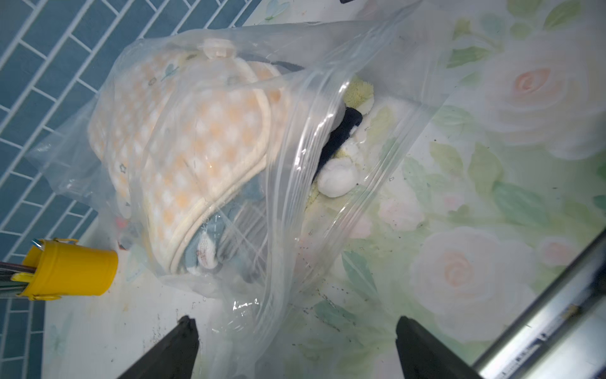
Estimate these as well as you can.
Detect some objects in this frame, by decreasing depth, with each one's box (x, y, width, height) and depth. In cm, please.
1. yellow bucket: [19, 239, 99, 61]; 39.2 cm
2. orange checkered cloth: [88, 46, 201, 228]; 22.7 cm

